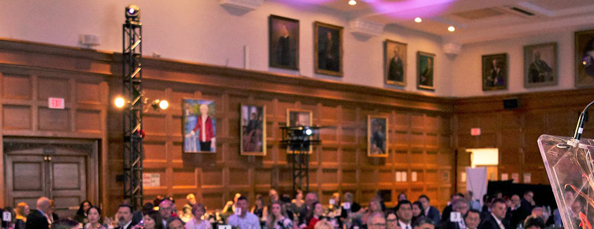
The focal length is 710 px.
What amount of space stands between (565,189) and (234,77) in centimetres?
1316

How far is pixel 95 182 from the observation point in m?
12.8

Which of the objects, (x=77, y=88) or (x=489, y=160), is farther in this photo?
(x=489, y=160)

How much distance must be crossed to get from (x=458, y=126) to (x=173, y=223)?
14.2 metres

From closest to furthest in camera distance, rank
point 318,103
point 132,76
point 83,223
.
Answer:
point 83,223, point 132,76, point 318,103

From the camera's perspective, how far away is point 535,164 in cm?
1825

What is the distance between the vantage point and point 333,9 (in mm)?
16943

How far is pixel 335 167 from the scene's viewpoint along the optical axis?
55.1 feet

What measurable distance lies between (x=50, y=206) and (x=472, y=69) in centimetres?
1260

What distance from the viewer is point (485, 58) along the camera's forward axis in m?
19.7

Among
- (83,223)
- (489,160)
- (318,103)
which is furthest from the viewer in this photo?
(489,160)

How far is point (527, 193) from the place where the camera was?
14.4m

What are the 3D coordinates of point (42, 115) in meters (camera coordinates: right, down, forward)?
(-4.19, 0.02, 12.16)

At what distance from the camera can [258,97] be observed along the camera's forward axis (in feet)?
50.2

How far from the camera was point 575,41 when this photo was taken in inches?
704

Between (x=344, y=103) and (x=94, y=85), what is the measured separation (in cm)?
642

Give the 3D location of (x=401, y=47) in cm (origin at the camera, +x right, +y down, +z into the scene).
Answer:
(276, -177, 1870)

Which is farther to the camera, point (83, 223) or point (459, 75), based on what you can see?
point (459, 75)

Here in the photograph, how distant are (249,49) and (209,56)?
102 centimetres

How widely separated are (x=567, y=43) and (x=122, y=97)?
37.5 feet

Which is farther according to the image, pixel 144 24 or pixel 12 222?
pixel 144 24

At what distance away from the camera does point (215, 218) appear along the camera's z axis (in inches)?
479

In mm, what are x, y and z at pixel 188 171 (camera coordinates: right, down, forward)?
(-2108, 1127, 14120)
